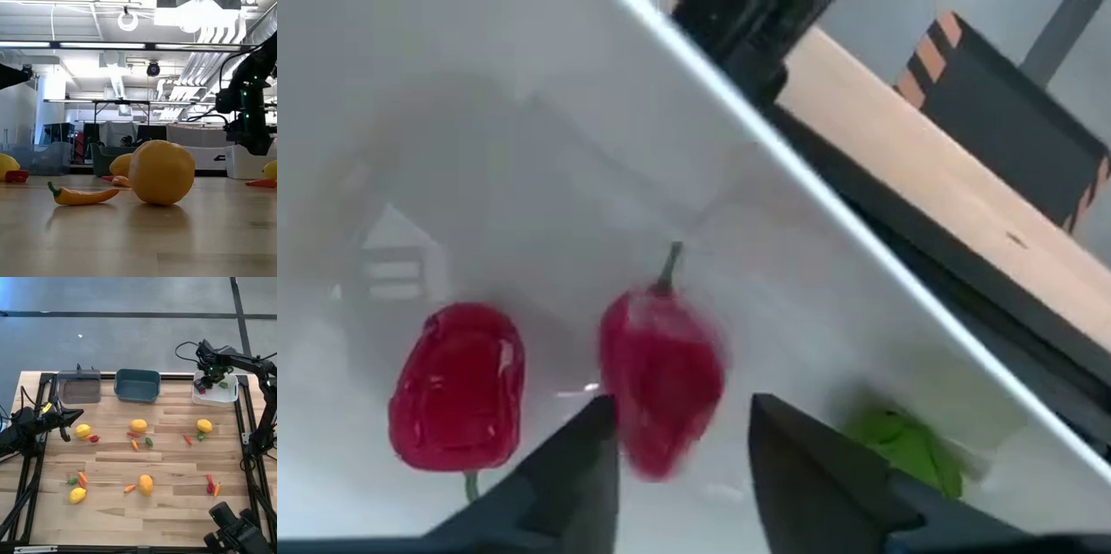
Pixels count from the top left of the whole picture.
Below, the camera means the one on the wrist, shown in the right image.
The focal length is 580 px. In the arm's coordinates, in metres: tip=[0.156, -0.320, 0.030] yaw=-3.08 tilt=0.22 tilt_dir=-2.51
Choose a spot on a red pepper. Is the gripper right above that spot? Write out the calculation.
Red pepper: at (663, 380)
Where the gripper would land: (686, 406)
Error right in the image ≈ -0.005 m
Error up in the image ≈ 0.005 m
Image right, in the arm's axes = (cos(yaw), sin(yaw)) = (cos(-3.08), sin(-3.08)) = (-0.998, -0.062)
Image up, in the arm's axes = (-sin(yaw), cos(yaw)) = (0.062, -0.998)
Move = error right * image right + error up * image up = -0.005 * (-0.998, -0.062) + 0.005 * (0.062, -0.998) = (0.005, -0.005) m
New position = tip + move = (0.156, -0.320) + (0.005, -0.005) = (0.161, -0.325) m
Distance to move = sqrt(0.005^2 + (-0.005)^2) = 0.007 m
Lined up (within 0.02 m)? 0.007 < 0.02, so yes
